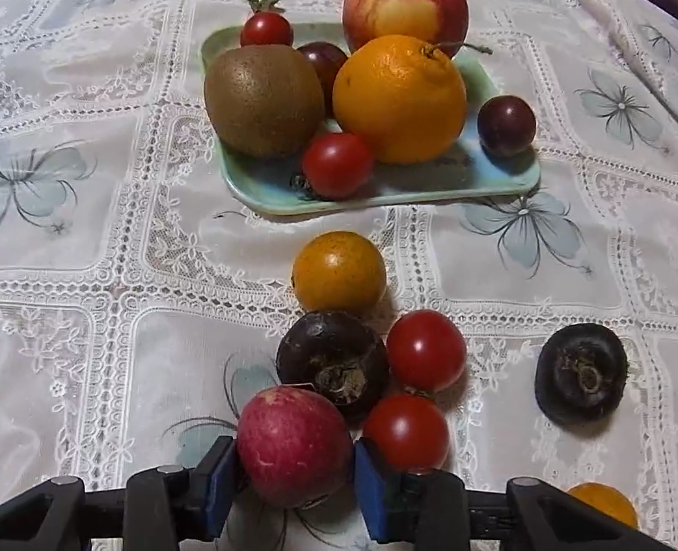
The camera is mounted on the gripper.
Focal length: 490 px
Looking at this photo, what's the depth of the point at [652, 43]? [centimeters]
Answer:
~46.7 cm.
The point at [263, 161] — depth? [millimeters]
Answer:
~239 mm.
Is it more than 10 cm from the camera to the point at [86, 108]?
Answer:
Yes.
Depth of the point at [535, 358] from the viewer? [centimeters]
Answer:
~21.6 cm.
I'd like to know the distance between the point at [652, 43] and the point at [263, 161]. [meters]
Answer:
~0.553 m.
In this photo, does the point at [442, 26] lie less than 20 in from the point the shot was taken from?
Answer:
Yes.
